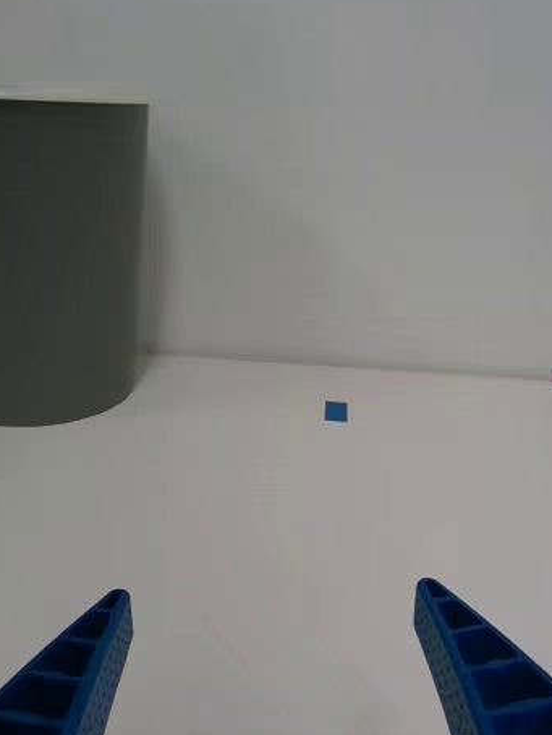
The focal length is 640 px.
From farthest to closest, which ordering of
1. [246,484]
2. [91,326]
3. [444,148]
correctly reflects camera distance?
[444,148]
[91,326]
[246,484]

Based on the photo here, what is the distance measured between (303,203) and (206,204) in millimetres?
88

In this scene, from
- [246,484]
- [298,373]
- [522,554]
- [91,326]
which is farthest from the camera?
[298,373]

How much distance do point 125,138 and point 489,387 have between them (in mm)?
397

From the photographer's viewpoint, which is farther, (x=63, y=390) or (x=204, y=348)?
(x=204, y=348)

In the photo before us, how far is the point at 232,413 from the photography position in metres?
0.528

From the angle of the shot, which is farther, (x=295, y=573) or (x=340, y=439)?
(x=340, y=439)

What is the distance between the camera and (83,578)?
329 millimetres

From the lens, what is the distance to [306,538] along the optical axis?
375mm

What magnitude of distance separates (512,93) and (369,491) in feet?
1.188

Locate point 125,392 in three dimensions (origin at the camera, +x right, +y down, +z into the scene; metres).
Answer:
(-0.127, 0.022, 0.540)

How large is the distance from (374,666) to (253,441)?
0.227 m

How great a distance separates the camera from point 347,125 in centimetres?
56.3

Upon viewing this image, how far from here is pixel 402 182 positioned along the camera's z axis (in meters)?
0.581

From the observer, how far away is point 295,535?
378 millimetres

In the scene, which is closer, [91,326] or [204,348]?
[91,326]

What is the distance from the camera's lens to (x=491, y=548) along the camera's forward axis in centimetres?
37.8

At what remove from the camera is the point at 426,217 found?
0.594 metres

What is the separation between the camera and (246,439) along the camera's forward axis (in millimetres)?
489

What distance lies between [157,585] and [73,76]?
1.426 feet

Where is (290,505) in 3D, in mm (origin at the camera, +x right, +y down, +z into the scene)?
(9, 90, 408)

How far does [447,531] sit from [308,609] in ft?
0.387

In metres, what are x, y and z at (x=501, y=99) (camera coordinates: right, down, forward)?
(0.189, -0.224, 0.554)
